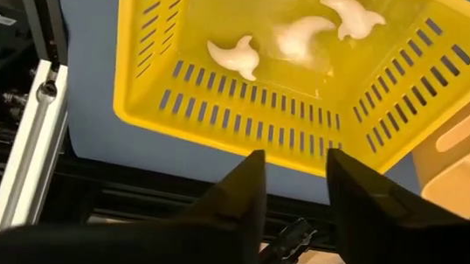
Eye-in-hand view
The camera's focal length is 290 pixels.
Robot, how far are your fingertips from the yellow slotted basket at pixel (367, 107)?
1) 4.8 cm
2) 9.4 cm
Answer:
2
